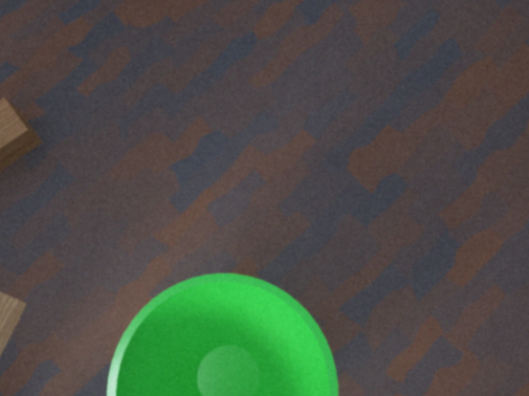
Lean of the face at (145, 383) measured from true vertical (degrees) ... 36
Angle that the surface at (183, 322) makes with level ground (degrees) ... 52
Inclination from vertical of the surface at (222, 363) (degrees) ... 90
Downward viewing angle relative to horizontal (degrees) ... 74
